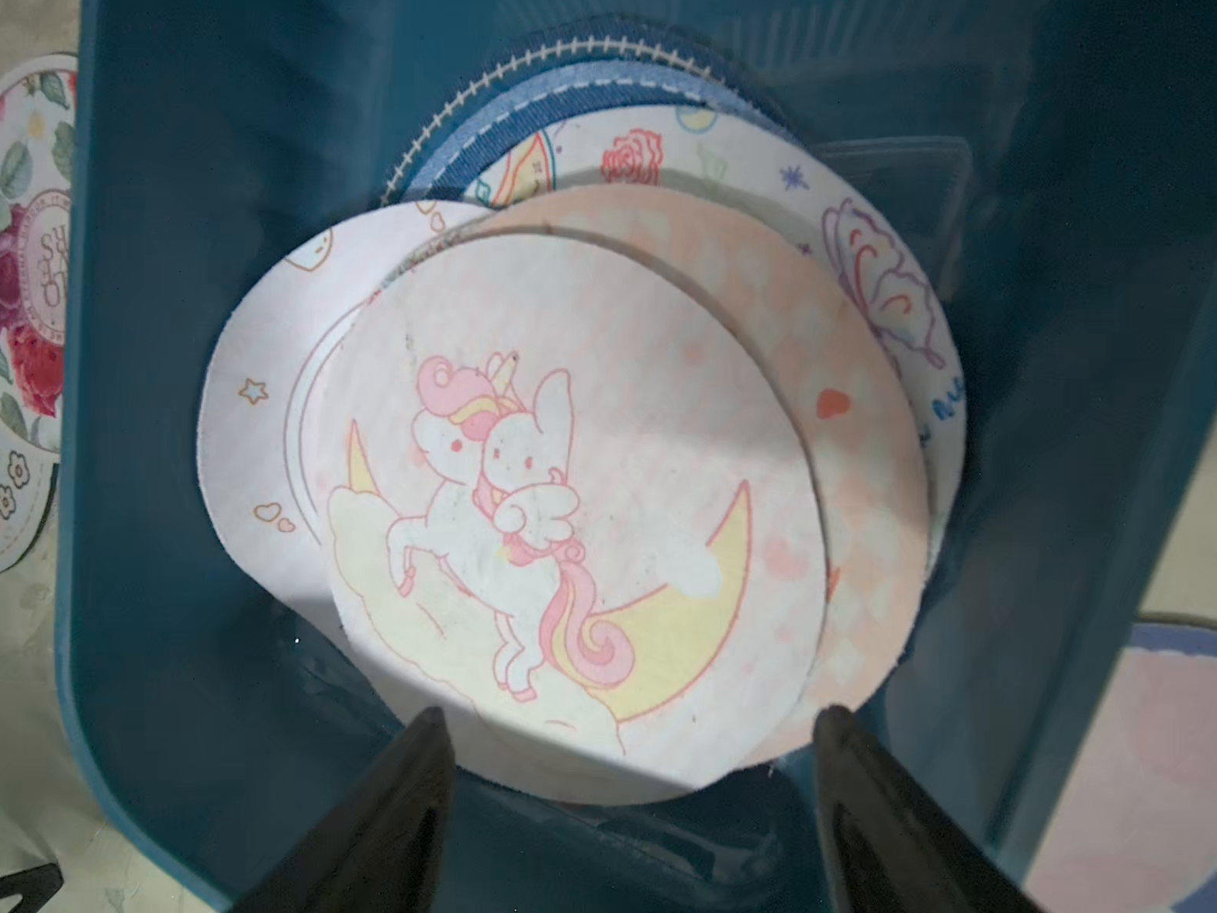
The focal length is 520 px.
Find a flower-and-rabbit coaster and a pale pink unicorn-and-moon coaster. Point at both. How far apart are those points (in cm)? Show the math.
Flower-and-rabbit coaster: pixel (763, 288), depth ≈ 14.5 cm
Pale pink unicorn-and-moon coaster: pixel (572, 550), depth ≈ 16.4 cm
Offset across the image ≈ 9.0 cm
Depth offset = 16.4 − 14.5 = 1.9 cm
Total distance = √(offset across the image² + depth offset²) = √(9.0² + 1.9²) = 9.2 cm
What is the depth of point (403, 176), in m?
0.191
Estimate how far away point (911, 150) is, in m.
0.148
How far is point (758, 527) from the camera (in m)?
0.147
